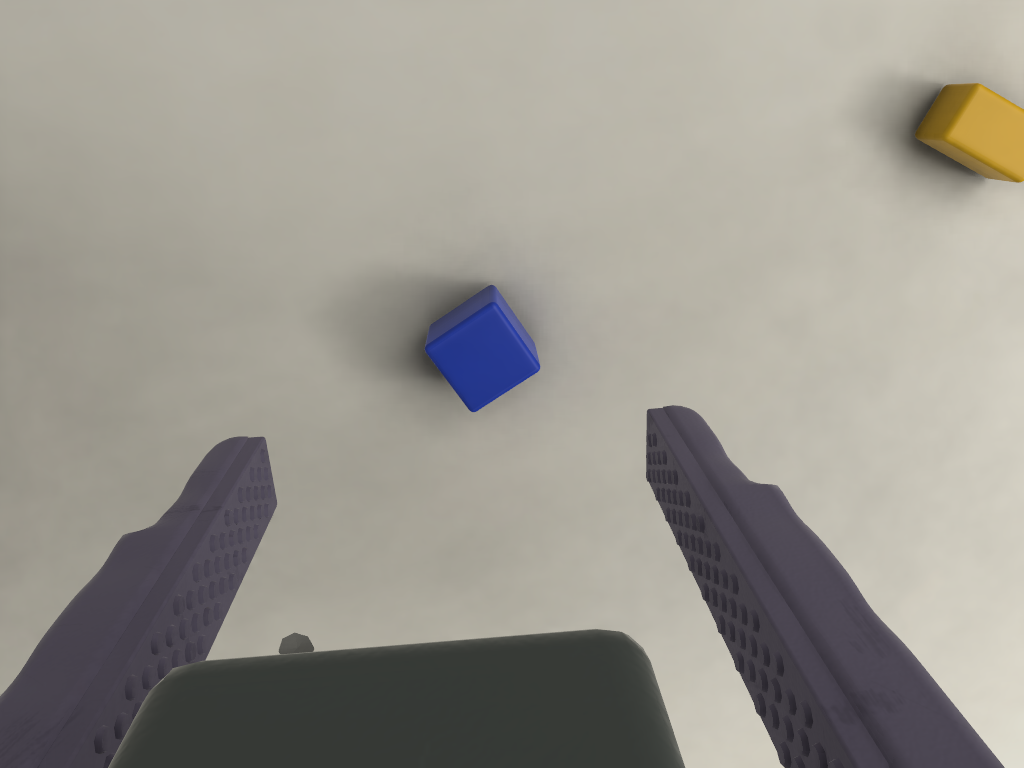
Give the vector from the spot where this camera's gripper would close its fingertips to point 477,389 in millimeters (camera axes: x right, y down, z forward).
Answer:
(-1, -14, 101)

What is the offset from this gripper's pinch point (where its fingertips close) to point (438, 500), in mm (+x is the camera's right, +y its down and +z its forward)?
(-19, 32, 149)

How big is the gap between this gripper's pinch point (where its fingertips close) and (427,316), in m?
0.13

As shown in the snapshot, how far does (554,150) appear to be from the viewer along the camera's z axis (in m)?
0.27

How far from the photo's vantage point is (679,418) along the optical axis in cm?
15.8

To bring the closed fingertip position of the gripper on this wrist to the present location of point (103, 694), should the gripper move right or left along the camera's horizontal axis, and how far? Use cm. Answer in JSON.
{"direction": "left", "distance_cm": 3.8}

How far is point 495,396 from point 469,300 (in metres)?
0.04

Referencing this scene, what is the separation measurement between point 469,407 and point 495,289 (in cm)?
4.5

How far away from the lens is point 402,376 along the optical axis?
0.30m

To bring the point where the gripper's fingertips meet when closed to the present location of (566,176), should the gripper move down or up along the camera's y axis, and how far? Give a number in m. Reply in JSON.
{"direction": "up", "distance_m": 0.090}

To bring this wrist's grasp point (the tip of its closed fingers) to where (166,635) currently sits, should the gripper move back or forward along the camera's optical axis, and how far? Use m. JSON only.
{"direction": "back", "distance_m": 0.059}

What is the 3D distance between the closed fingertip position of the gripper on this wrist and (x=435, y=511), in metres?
0.16

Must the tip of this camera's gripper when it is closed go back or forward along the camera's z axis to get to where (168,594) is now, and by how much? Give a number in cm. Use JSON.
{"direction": "back", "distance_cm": 5.7}

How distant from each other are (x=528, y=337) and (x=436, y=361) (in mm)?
39

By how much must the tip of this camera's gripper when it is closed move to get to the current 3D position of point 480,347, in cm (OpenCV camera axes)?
(0.0, -2.8, 9.6)

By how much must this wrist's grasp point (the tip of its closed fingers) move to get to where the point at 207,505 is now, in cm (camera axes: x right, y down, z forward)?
(-4.2, 0.6, -3.2)

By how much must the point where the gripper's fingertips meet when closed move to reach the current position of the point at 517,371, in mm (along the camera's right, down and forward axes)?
(13, -20, 99)

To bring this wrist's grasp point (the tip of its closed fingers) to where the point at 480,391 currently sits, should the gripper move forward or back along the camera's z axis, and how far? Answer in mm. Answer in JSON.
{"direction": "forward", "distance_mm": 101}

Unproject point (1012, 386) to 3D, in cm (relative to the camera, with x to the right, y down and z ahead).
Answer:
(20.1, 0.1, 31.0)

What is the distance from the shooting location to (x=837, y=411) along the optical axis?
1.017ft
